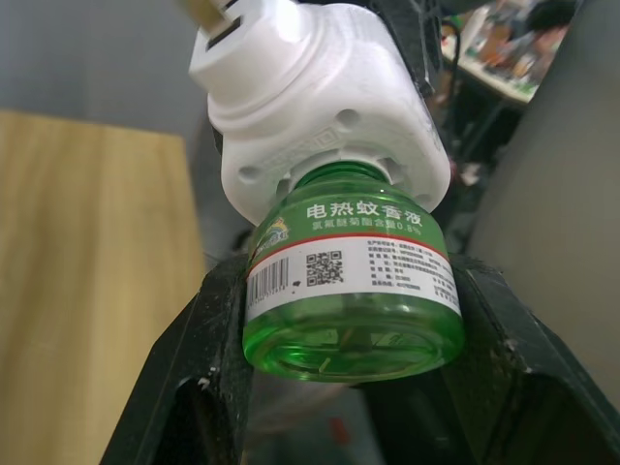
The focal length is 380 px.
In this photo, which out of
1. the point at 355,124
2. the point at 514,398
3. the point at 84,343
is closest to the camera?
the point at 514,398

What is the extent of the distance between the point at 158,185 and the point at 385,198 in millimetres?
451

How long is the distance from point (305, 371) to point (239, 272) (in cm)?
2.4

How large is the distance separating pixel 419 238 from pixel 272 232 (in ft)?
0.09

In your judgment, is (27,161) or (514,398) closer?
(514,398)

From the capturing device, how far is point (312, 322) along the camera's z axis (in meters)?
0.06

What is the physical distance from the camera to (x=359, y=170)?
0.260ft

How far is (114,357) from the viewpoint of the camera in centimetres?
29.8

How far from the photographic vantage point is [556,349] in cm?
5.9

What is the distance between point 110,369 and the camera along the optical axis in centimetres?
29.1

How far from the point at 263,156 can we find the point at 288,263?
0.106 feet

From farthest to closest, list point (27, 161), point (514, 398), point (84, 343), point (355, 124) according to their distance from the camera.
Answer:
point (27, 161) > point (84, 343) > point (355, 124) > point (514, 398)

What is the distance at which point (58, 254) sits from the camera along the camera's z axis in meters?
0.35

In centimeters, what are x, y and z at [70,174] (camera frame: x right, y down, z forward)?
(-27.5, -6.4, 43.5)

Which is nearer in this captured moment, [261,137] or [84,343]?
[261,137]

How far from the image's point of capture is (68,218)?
38.7cm

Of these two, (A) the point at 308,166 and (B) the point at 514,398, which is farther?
(A) the point at 308,166

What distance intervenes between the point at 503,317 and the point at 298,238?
0.121 feet

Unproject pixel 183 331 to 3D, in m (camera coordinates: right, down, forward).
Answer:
(-0.021, 0.017, 0.064)

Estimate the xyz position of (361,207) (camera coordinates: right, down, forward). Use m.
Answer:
(0.010, -0.004, 0.069)

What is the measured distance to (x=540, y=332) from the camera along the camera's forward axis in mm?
61

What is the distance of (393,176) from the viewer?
92 millimetres

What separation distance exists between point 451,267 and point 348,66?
0.158 ft
